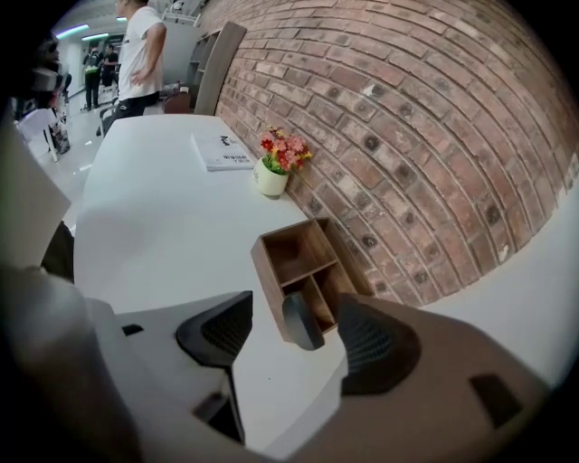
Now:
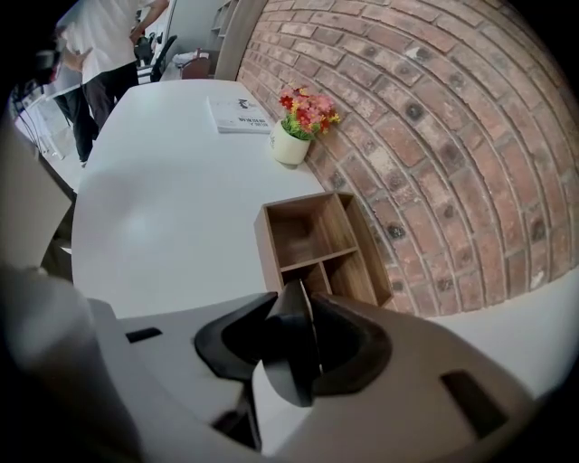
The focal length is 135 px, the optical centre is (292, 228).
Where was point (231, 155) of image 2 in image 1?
[221, 192]
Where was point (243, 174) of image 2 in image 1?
[235, 209]
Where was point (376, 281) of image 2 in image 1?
[358, 285]
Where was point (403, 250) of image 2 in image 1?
[379, 256]
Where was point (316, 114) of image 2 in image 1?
[292, 155]
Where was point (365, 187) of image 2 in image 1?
[338, 209]
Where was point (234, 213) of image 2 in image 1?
[232, 244]
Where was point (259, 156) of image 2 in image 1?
[246, 191]
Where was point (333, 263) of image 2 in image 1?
[321, 275]
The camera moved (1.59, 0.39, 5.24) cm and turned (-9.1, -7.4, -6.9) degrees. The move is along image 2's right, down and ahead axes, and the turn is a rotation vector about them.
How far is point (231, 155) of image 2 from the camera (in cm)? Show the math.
Same point in image 1: (221, 192)
Lens distortion: too large to triangulate
Depth by eye ≈ 29.5 cm
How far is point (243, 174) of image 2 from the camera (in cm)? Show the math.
Same point in image 1: (235, 209)
Lens distortion: small
With the camera's turn undone = (235, 209) rotated by (9.1, 7.4, 6.9) degrees = (257, 182)
Parallax in x = 257 − 243 = 14 px
Pixels from centre = 257 − 292 = -35 px
Depth = (focal length × move right − pixels from centre × move ahead) ÷ parallax = (135 × 1.59 − (-35) × 5.24) ÷ 14 = (214.65 − (-183.4)) ÷ 14 = 398.05 ÷ 14 = 28.4 cm
